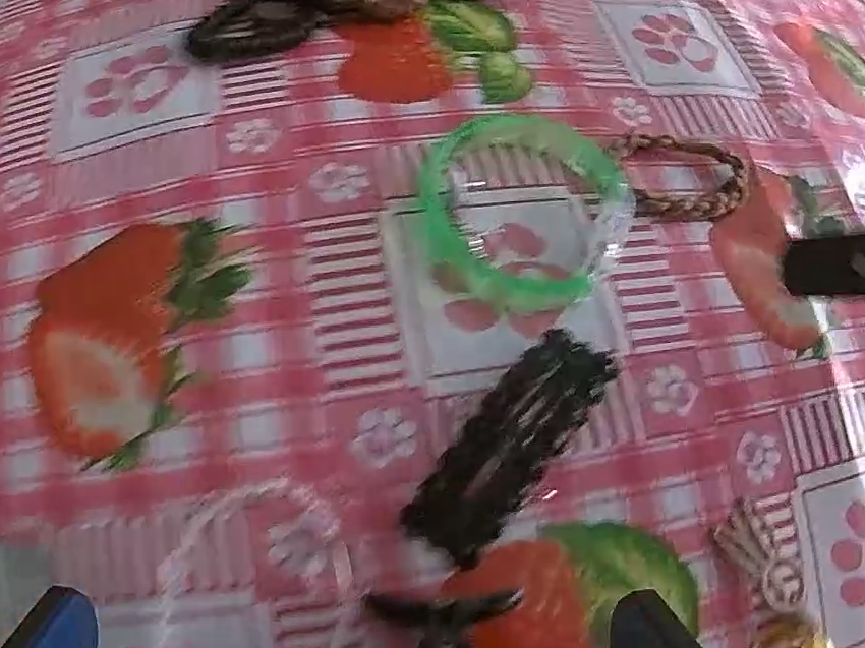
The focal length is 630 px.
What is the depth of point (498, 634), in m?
0.173
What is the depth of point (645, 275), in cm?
20.5
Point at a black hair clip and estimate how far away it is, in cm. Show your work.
Location: (545, 395)
Endpoints: (471, 416), (544, 471)
Size in the image = √((544 − 471)² + (471 − 416)²) = 91 px
True size ≈ 2.8 cm
Depth = focal length × true size ÷ size in the image = 630 × 2.8 ÷ 91 = 19.4 cm
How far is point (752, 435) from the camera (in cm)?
18.8
